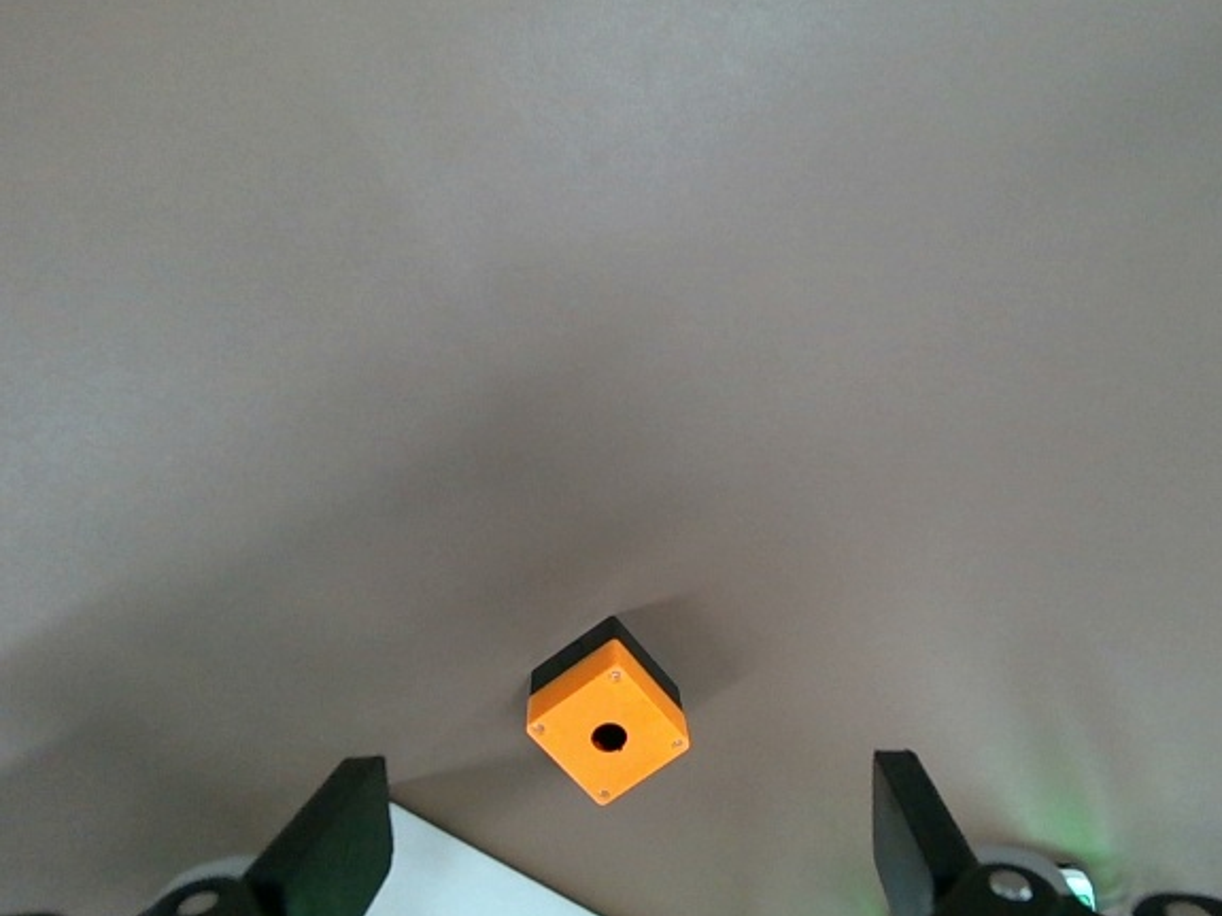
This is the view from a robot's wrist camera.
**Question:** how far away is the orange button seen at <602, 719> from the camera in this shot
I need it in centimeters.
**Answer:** 50.7

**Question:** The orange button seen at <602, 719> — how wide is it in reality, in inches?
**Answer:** 3.1

